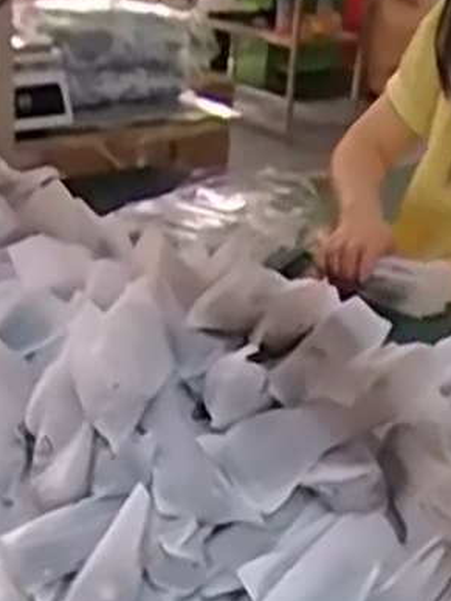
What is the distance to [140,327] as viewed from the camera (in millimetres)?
652

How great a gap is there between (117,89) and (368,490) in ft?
4.028

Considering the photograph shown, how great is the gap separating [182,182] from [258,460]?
0.860 metres

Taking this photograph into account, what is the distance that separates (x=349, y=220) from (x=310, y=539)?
74.8 cm

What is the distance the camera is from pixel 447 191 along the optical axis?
1374mm

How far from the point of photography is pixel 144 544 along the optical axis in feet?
1.754

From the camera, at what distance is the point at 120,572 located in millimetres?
525

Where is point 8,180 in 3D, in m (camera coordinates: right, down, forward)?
(-0.213, -0.117, 1.079)

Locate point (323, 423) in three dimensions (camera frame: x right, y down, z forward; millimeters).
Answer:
(54, 69, 612)

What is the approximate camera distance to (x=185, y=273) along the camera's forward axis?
726 millimetres

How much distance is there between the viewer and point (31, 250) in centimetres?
81.7

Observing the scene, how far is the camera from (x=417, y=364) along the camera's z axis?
2.210 ft

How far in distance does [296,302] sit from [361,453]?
4.69 inches

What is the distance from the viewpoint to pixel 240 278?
0.667 metres

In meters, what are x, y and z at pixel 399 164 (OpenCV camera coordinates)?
(0.234, -0.182, 1.551)

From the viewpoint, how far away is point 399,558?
0.549m

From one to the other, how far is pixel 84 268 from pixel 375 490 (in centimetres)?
30.4
